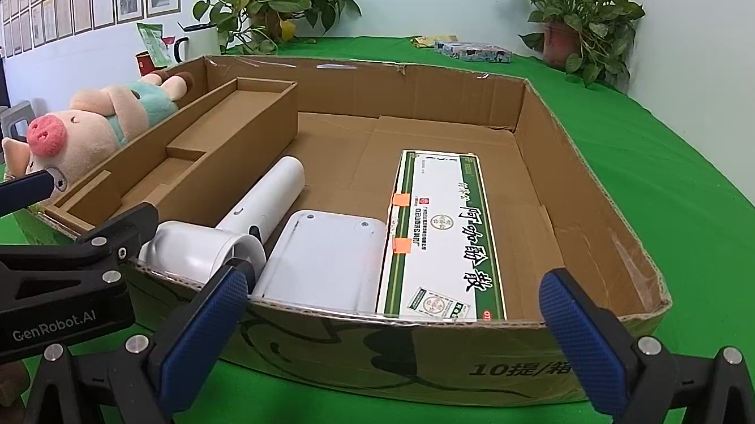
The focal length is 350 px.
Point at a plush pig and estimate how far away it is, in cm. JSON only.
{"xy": [145, 106], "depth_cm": 23.6}
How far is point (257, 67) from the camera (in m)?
0.435
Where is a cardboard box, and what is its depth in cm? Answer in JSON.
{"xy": [440, 267], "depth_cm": 17.2}
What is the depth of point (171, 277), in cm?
11.4
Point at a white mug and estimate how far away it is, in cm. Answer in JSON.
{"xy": [201, 40], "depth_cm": 63.9}
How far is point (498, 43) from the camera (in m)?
1.127
